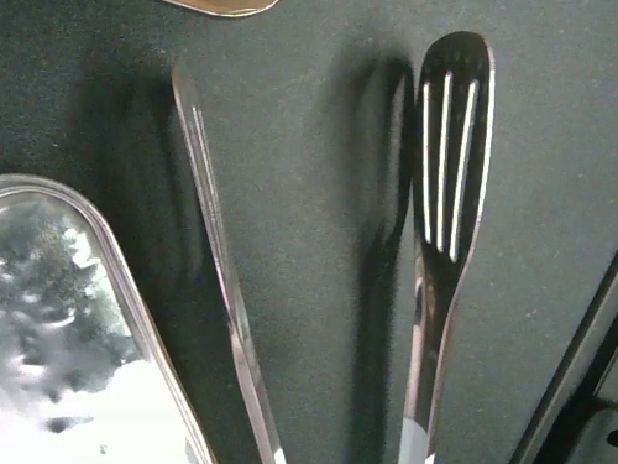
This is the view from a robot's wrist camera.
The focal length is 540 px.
| the surface at (276, 290) depth value | 6 inches |
| distance camera to the surface at (226, 359) | 6 inches |
| nearest pick (the surface at (409, 162), the surface at (141, 116)) | the surface at (141, 116) |
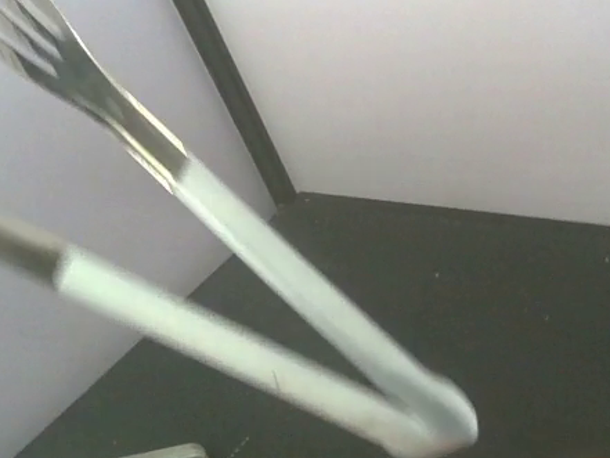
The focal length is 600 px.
| the surface at (15, 119) depth value | 28 inches |
| distance camera to the surface at (418, 347) | 22 inches |
| nearest pick (the surface at (518, 382), the surface at (76, 2)) | the surface at (518, 382) |
